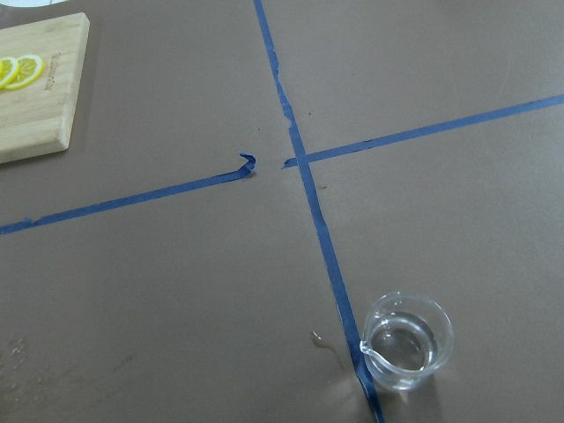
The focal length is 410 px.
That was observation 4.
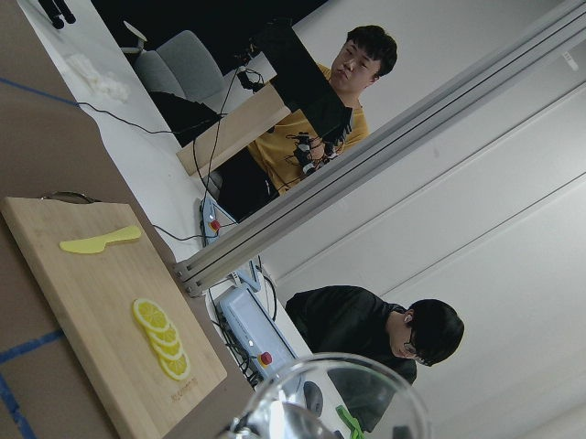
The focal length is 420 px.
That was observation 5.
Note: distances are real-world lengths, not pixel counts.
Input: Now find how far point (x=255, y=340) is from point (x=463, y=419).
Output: around 2085 mm
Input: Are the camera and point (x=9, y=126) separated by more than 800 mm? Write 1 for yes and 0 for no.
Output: 0
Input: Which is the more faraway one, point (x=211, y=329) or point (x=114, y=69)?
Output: point (x=114, y=69)
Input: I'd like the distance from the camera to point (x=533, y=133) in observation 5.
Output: around 2404 mm
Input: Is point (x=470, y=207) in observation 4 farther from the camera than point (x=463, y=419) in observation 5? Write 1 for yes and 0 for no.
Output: 0
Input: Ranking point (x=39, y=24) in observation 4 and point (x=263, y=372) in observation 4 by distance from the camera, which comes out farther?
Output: point (x=39, y=24) in observation 4
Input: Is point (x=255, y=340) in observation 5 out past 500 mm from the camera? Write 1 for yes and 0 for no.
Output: 1
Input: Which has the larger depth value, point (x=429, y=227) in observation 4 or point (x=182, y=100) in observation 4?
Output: point (x=182, y=100) in observation 4
